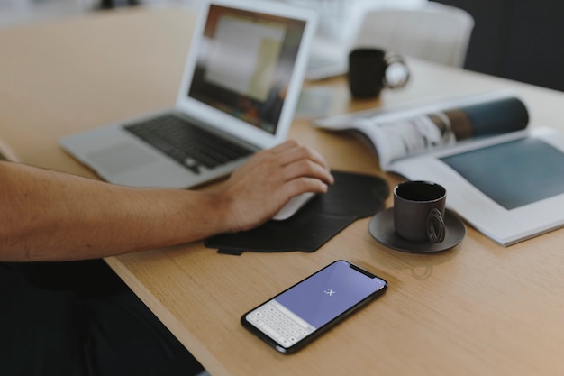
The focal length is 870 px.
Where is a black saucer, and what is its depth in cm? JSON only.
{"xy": [414, 247], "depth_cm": 92.4}
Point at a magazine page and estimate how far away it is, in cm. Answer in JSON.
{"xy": [434, 125], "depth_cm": 110.6}
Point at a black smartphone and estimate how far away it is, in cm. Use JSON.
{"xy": [313, 305], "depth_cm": 85.0}
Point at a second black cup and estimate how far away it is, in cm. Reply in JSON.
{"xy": [373, 72], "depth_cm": 136.0}
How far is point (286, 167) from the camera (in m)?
1.000
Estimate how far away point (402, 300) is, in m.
0.860
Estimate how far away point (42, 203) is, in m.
0.904
